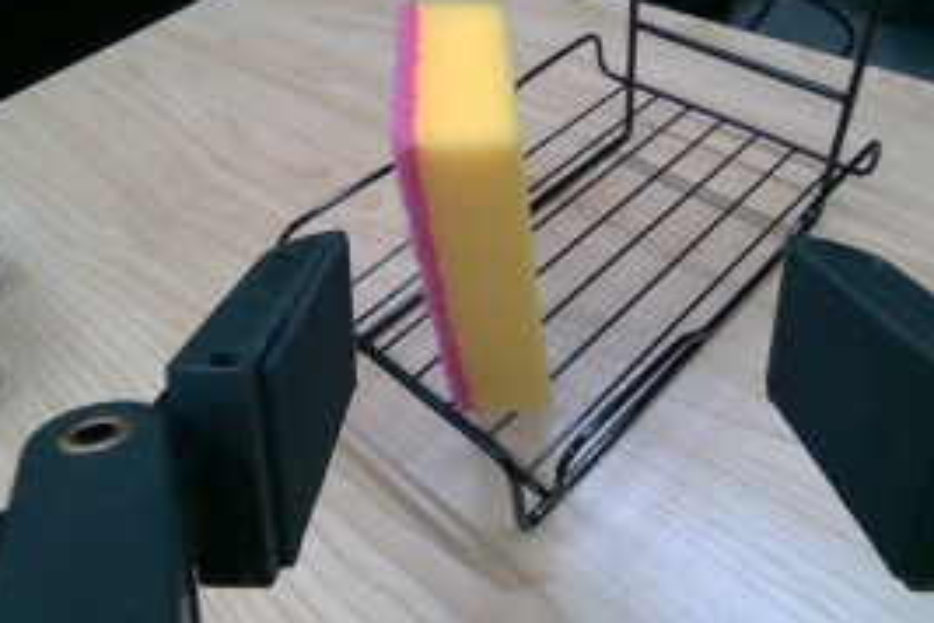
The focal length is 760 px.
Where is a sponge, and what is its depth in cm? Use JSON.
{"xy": [456, 127], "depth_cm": 17.0}
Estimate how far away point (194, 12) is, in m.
0.564
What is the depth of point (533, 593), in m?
0.238
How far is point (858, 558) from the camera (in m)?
0.234
